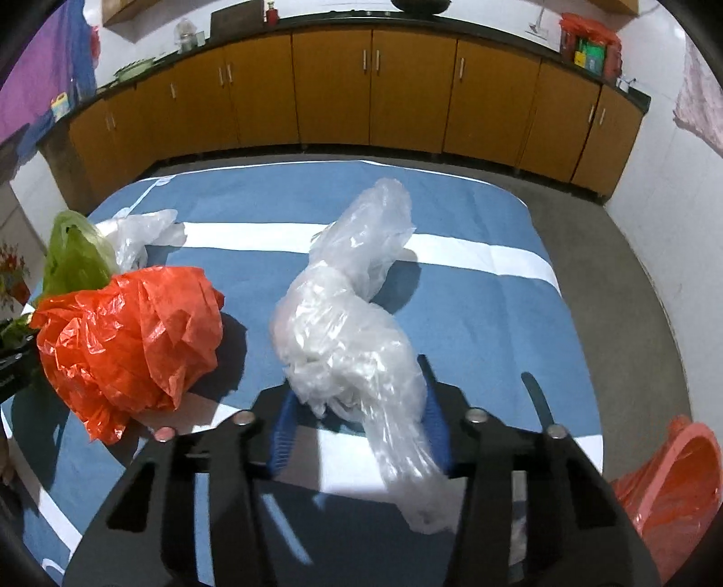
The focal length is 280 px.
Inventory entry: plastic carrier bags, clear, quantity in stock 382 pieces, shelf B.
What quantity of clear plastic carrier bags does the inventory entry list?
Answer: 382 pieces
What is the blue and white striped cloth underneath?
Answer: The cloth lies under several crumpled plastic bags, including a clear whitish one and a red-orange one.
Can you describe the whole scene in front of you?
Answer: You are in a kitchen-like room, facing a surface covered with a blue cloth with white stripes, where several crumpled plastic bags lie. Behind it, brown wooden cabinets run along the wall beneath a dark countertop holding various items. A reddish bin with a plastic liner stands at the lower right.
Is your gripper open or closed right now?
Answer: It is open.
Estimate the camera's range to the surface at (572, 328). [centimetres] A rough figure will do. Write numbers in words.
Answer: Fourteen centimetres
